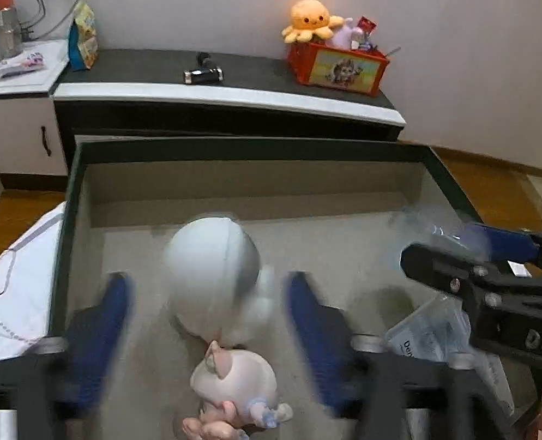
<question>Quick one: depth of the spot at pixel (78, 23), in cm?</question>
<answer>77.5 cm</answer>
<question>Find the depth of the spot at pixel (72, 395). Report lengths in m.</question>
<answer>0.059 m</answer>
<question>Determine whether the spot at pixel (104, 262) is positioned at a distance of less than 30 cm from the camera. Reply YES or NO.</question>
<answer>YES</answer>
